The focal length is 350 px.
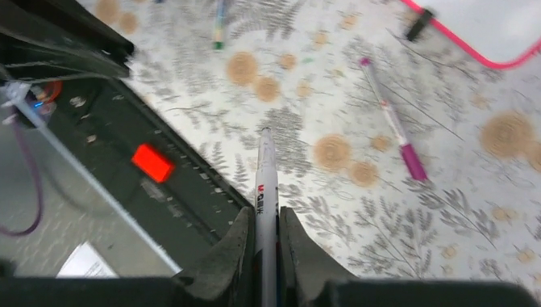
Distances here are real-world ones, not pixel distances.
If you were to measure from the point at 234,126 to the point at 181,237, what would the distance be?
6.38 inches

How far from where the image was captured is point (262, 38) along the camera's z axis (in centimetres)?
41.2

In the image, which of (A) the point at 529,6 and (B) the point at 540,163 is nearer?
(A) the point at 529,6

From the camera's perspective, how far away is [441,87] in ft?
1.175

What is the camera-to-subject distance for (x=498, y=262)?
34.7 centimetres

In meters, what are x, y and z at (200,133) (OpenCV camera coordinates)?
(-0.088, -0.024, 0.440)

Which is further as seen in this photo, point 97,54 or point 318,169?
point 318,169

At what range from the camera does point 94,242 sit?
1.628 feet

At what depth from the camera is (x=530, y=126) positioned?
0.336m

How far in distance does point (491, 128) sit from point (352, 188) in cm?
14.9

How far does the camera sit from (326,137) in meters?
0.395

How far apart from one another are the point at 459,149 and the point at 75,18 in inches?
13.95

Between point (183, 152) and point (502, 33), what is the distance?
0.360 metres

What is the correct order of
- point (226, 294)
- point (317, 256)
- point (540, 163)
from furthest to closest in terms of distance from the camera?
point (540, 163) > point (317, 256) > point (226, 294)

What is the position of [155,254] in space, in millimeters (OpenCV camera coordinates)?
(-156, 137, 465)

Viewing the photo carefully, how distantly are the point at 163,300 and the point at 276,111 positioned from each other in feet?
1.252

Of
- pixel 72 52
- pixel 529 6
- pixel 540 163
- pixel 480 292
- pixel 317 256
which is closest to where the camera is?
pixel 480 292

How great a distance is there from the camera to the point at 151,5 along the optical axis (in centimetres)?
45.4

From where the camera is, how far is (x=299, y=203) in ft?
1.333

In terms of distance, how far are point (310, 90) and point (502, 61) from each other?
0.601ft

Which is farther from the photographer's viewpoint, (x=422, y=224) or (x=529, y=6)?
(x=422, y=224)

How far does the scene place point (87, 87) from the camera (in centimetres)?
48.4

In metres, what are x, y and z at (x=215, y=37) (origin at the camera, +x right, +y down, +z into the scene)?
(-0.066, -0.138, 0.423)
